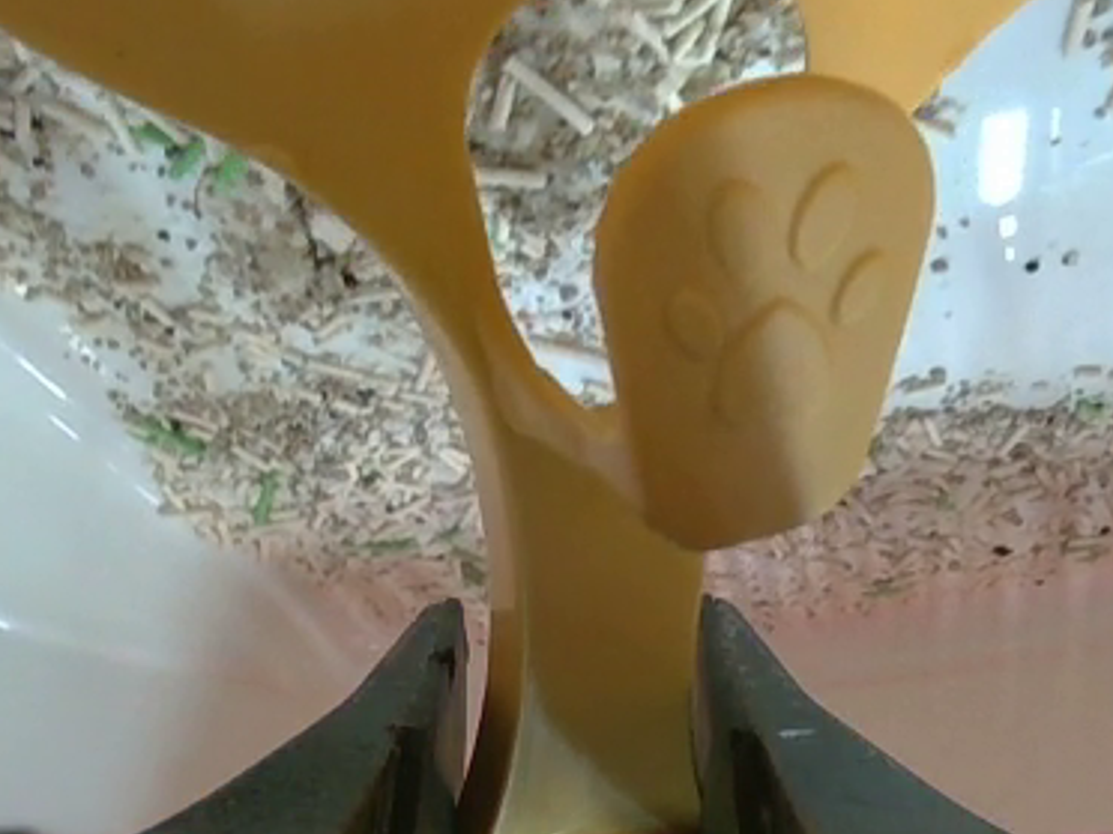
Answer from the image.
Would the paw-print handle at column 767, row 222 be cut away before the middle if you cropped the photo bit by bit from its right side?
=> yes
To centre the paw-print handle at column 767, row 222, which direction would be counterproductive to pan, right or left?
=> left
